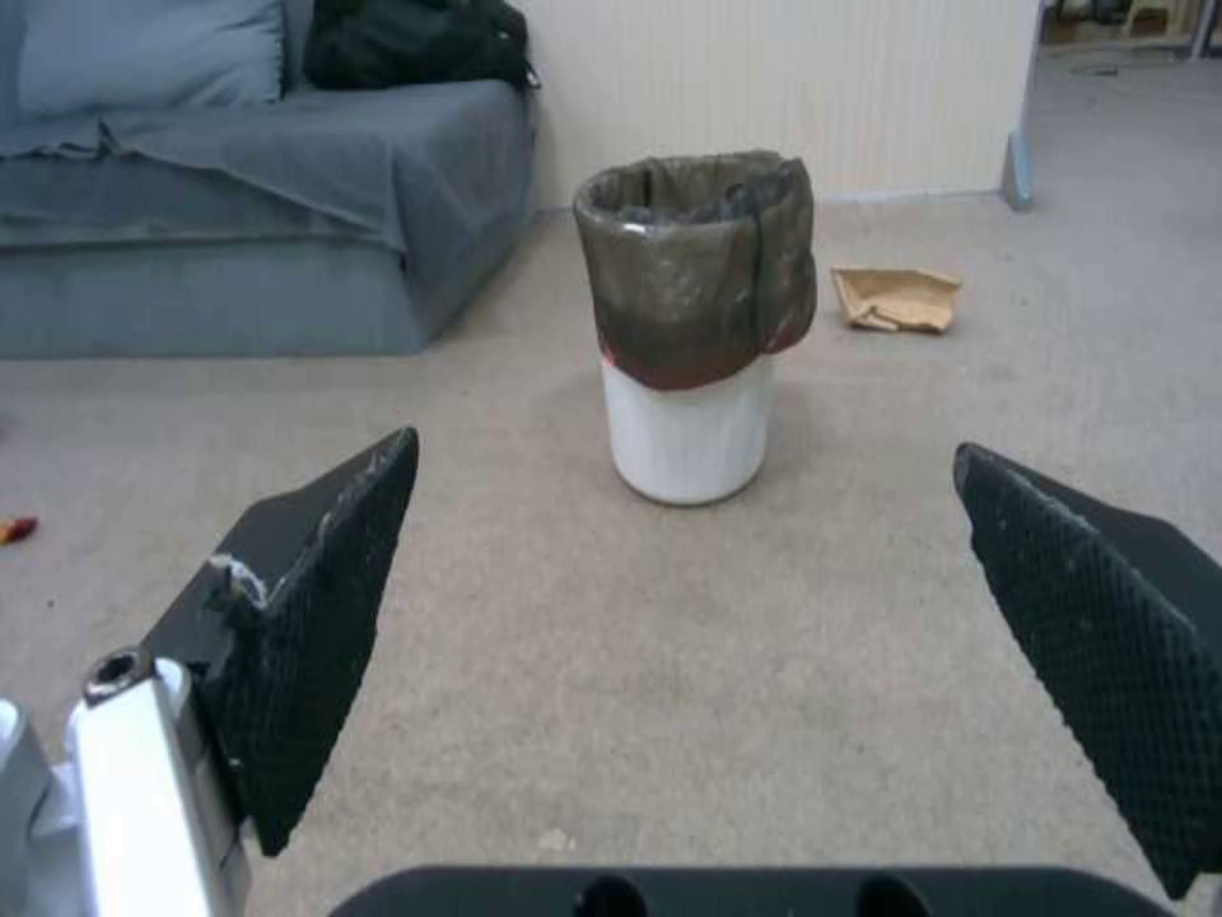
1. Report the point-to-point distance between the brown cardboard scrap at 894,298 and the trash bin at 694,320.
My estimate is 56.3 cm.
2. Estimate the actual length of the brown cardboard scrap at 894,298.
It's about 18.0 cm long.
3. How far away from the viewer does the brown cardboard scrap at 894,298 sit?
Its depth is about 101.4 cm.
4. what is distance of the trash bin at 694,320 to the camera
The trash bin at 694,320 sits about 60.9 cm away.
